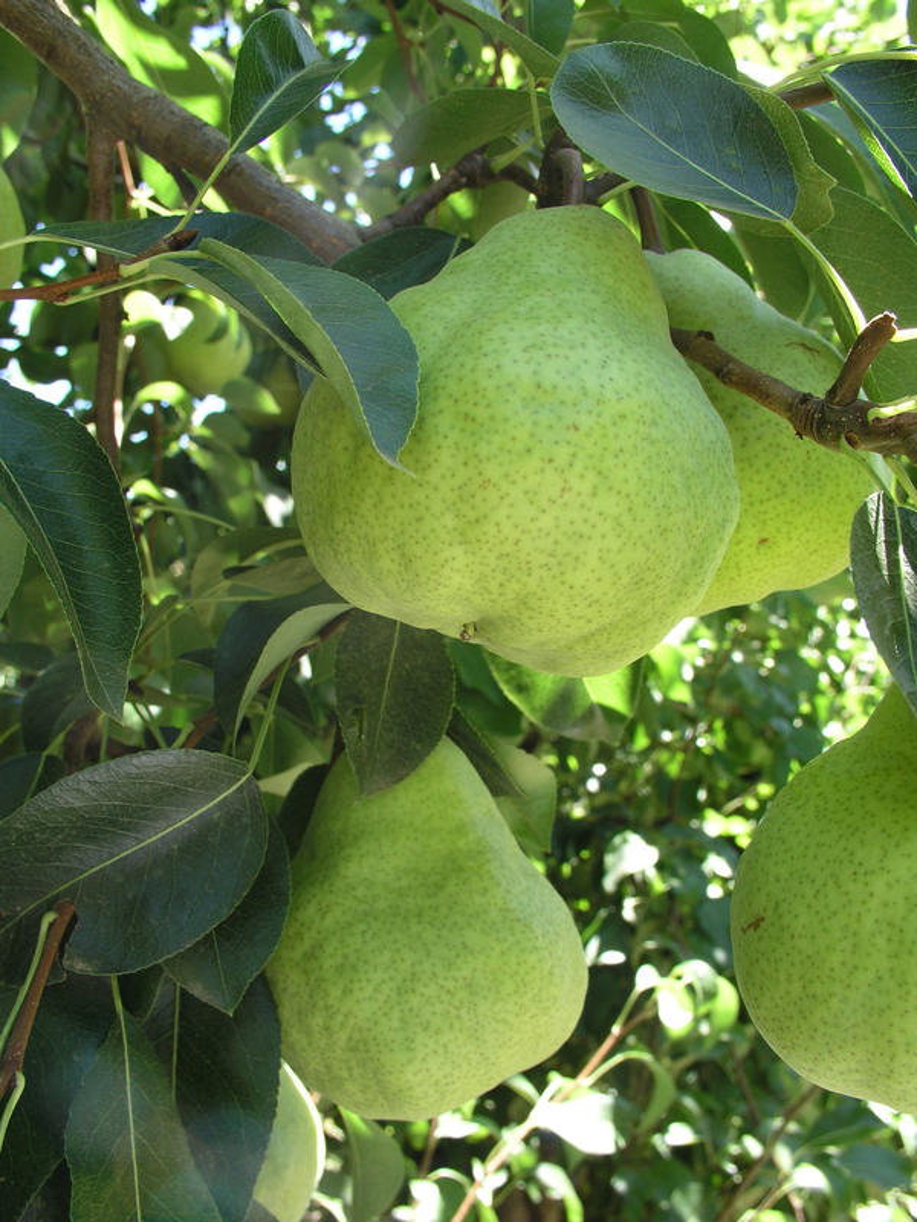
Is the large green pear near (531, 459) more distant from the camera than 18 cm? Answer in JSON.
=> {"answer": true}
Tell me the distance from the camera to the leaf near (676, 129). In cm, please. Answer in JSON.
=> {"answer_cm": 37.6}
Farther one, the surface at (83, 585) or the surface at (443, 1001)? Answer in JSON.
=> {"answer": "surface at (443, 1001)"}
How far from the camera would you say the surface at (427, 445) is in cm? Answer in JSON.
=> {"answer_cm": 35.1}
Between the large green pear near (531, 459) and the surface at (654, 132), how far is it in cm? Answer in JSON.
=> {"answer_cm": 8.5}
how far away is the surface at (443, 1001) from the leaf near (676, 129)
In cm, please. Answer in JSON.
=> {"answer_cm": 21.5}
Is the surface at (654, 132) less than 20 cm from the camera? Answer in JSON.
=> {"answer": false}
